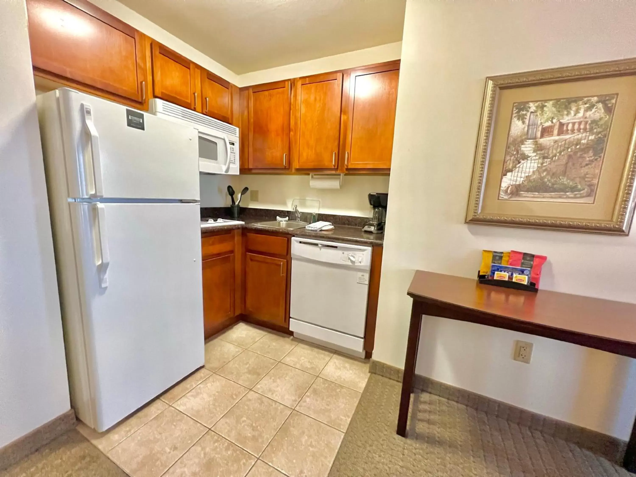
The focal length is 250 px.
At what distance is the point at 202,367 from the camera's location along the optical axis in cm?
170

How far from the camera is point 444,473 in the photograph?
1084mm

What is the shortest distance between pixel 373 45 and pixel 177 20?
1477 millimetres

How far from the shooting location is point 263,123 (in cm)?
229

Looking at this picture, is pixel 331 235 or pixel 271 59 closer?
pixel 331 235

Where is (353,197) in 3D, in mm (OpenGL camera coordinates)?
(337, 381, -2312)

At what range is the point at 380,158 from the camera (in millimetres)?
1889

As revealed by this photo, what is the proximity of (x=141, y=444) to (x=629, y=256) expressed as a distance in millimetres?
2381

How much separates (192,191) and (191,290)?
615 millimetres

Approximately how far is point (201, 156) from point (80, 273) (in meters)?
1.19

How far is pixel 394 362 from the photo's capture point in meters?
1.65

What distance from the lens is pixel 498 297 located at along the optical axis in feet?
3.61

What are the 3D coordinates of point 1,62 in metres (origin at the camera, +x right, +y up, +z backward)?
(-1.20, 0.67, -0.93)

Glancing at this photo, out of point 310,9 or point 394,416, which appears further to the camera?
point 310,9

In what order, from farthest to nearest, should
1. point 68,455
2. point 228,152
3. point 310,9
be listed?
point 228,152 → point 310,9 → point 68,455

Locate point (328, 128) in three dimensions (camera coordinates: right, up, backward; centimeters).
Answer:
(9, 91, -203)

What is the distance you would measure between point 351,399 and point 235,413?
2.18ft

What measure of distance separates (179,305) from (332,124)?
172 cm

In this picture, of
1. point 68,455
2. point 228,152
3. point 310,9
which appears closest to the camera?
point 68,455

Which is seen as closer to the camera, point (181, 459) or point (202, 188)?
point (181, 459)

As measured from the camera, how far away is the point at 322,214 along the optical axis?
2.45 metres

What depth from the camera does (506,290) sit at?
1.21 metres

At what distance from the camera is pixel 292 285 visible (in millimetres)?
1995
